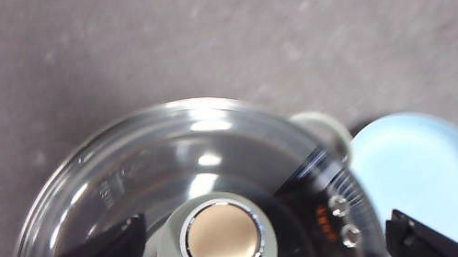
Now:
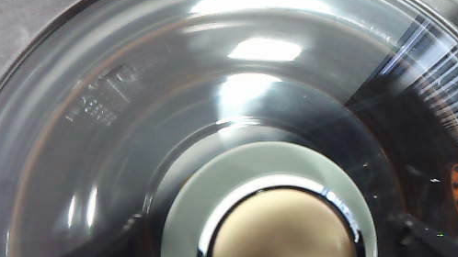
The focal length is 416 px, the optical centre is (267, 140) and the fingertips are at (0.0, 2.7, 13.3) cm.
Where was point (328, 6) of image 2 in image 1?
[256, 132]
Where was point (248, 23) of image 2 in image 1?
[205, 137]
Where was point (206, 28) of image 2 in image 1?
[178, 143]
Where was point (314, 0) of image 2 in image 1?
[247, 128]
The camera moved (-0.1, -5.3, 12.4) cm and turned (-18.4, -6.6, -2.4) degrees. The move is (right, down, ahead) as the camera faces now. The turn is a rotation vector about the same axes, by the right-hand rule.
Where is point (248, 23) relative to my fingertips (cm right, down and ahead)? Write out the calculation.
Same point in image 1: (205, 137)
Lens distortion: small
Without the rotation = (205, 137) rotated by (18.4, 6.6, 2.4) degrees = (255, -3)
Parallax in y = -3 - 23 = -26 px
Pixels from centre = -3 - 140 = -143 px
Depth = (focal length * move down - pixels from centre * move ahead) / parallax = (416 * (-5.3) - (-143) * 12.4) / (-26) = (-2204.8 - (-1773.2)) / (-26) = -431.6 / (-26) = 16.6 cm
Right of the camera = (x - centre x) * depth / focal length = (248 - 267) * 16.6 / 416 = -0.8 cm
Down from the camera = (y - centre y) * depth / focal length = (23 - 140) * 16.6 / 416 = -4.7 cm
From the fingertips = (right, down, depth) - fingertips = (-0.8, -4.7, 16.6) - (0.0, 2.7, 13.3) = (-0.8, -7.4, 3.3) cm
Between the fingers? no
